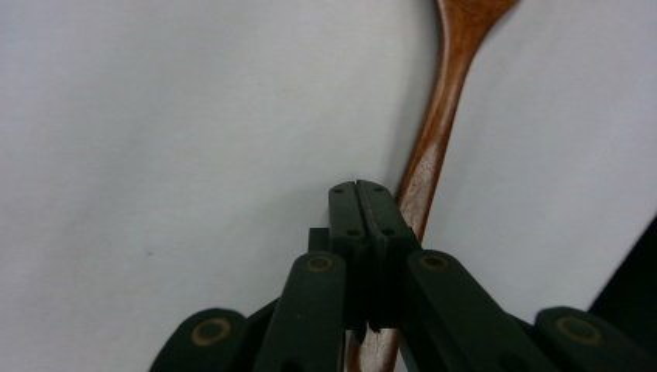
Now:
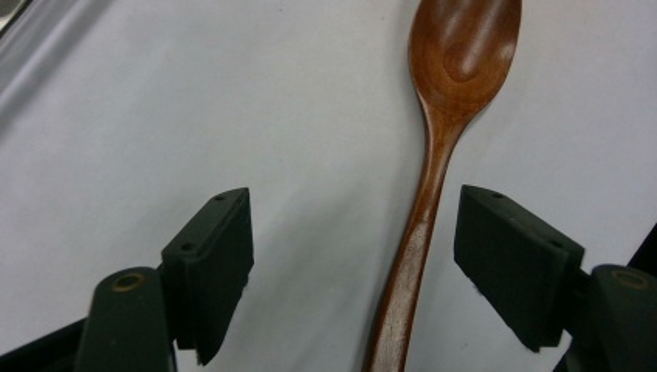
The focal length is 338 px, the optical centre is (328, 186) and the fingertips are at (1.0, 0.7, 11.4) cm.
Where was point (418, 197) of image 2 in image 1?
[428, 117]
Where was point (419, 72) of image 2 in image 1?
out of view
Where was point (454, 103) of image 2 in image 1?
[477, 0]
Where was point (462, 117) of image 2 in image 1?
[486, 16]
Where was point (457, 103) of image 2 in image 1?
[481, 0]
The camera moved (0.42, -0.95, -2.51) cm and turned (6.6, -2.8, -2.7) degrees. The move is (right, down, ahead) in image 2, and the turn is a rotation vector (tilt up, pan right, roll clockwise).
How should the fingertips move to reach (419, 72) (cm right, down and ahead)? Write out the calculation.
Match in image 1: out of view, so can't triangulate
Depth by eye ≈ 13.2 cm
Right of the camera = (x - centre x) × depth / focal length = (419 - 328) × 13.2 / 338 = 3.6 cm
Down from the camera = (y - centre y) × depth / focal length = (72 - 186) × 13.2 / 338 = -4.5 cm
Offset = (right, down, depth) - fingertips = (3.6, -4.5, 13.2) - (1.0, 0.7, 11.4) = (2.6, -5.2, 1.8) cm
Between the fingers? no
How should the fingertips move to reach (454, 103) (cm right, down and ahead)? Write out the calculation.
Match in image 1: (477, 0)
Lens distortion: small
Without the rotation = (477, 0) rotated by (-6.6, 2.8, 2.7) degrees = (496, 52)
Parallax in y = 52 - 103 = -51 px
Pixels from centre = 52 - 186 = -134 px
Depth = (focal length × move down - pixels from centre × move ahead) / parallax = (338 × (-0.95) - (-134) × (-2.51)) / (-51) = (-321.1 - 336.34) / (-51) = -657.44 / (-51) = 12.9 cm
Right of the camera = (x - centre x) × depth / focal length = (454 - 328) × 12.9 / 338 = 4.8 cm
Down from the camera = (y - centre y) × depth / focal length = (103 - 186) × 12.9 / 338 = -3.2 cm
Offset = (right, down, depth) - fingertips = (4.8, -3.2, 12.9) - (1.0, 0.7, 11.4) = (3.8, -3.9, 1.5) cm
Between the fingers? no
